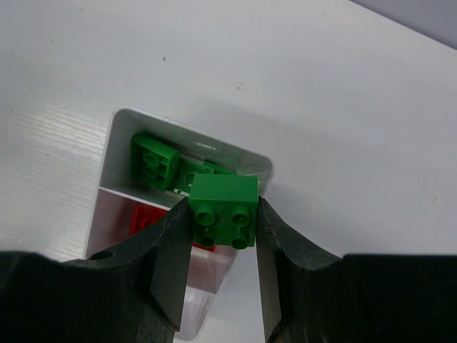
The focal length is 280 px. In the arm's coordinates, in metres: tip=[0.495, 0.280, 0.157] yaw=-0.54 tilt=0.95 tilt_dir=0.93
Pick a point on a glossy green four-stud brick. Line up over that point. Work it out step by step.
Glossy green four-stud brick: pixel (223, 206)
Spot straight below the gripper: (224, 204)
Gap right in the image ≈ -0.003 m
Gap up in the image ≈ 0.001 m
Image right, in the arm's axes = (cos(yaw), sin(yaw)) = (cos(-0.54), sin(-0.54)) = (0.858, -0.514)
Image up, in the arm's axes = (-sin(yaw), cos(yaw)) = (0.514, 0.858)
Move = gap right × image right + gap up × image up = -0.003 × (0.858, -0.514) + 0.001 × (0.514, 0.858) = (-0.002, 0.002) m
Goal = tip + move = (0.495, 0.280) + (-0.002, 0.002) = (0.493, 0.282) m
Distance to move = √((-0.002)² + 0.002²) = 0.003 m
Lined up to begin with (within 0.02 m)? 0.003 < 0.02, so yes
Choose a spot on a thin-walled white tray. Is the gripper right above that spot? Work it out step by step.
Thin-walled white tray: pixel (108, 153)
Spot straight below the gripper: (224, 204)
Gap right in the image ≈ -0.064 m
Gap up in the image ≈ 0.028 m
Image right, in the arm's axes = (cos(yaw), sin(yaw)) = (cos(-0.54), sin(-0.54)) = (0.858, -0.514)
Image up, in the arm's axes = (-sin(yaw), cos(yaw)) = (0.514, 0.858)
Move = gap right × image right + gap up × image up = -0.064 × (0.858, -0.514) + 0.028 × (0.514, 0.858) = (-0.041, 0.057) m
Goal = tip + move = (0.495, 0.280) + (-0.041, 0.057) = (0.454, 0.337) m
Distance to move = √((-0.041)² + 0.057²) = 0.070 m
Lined up (within 0.02 m)? 0.070 ≥ 0.02, so no
